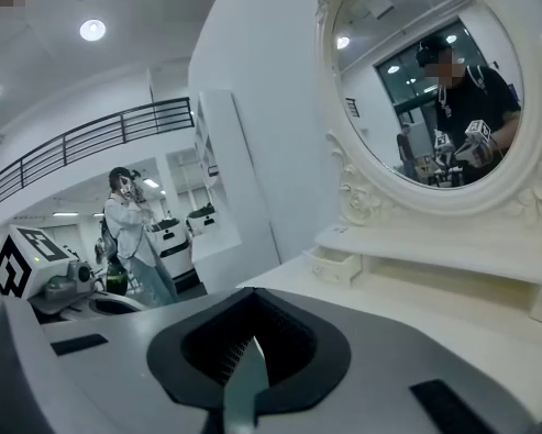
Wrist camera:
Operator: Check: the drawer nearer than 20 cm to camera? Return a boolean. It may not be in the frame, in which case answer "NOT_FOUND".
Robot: False
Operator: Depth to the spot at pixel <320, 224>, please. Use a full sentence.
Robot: The camera sees the spot at pixel <320, 224> at a depth of 73.1 cm.
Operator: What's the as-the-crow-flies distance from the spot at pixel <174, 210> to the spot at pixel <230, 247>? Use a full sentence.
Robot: The distance from the spot at pixel <174, 210> to the spot at pixel <230, 247> is 251.1 cm.
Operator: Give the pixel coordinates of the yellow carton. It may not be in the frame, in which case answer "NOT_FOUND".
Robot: NOT_FOUND
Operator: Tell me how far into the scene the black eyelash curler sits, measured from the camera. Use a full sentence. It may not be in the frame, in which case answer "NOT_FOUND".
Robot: NOT_FOUND
